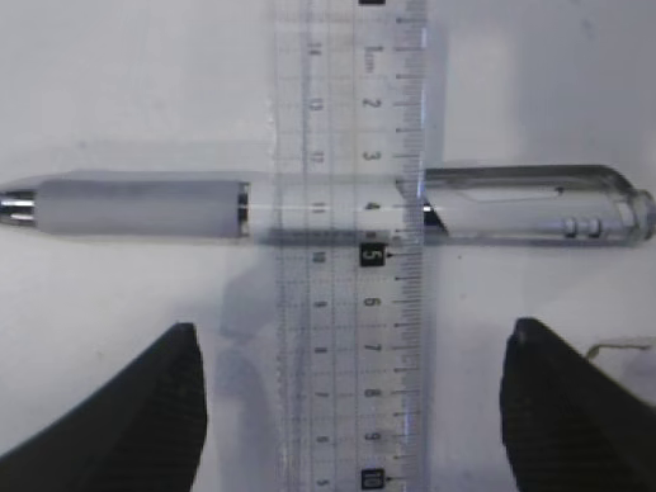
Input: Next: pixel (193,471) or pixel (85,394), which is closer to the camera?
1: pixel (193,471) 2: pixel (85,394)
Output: 1
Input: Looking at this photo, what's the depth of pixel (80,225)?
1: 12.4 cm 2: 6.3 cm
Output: 1
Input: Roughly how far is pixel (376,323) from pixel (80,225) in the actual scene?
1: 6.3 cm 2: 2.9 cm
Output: 1
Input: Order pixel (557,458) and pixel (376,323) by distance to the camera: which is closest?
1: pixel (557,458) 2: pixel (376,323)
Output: 1
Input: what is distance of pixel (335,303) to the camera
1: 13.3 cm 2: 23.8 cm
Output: 1
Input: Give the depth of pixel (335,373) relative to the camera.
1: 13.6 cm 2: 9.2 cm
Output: 1
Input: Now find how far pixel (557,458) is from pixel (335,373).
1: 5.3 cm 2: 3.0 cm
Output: 1
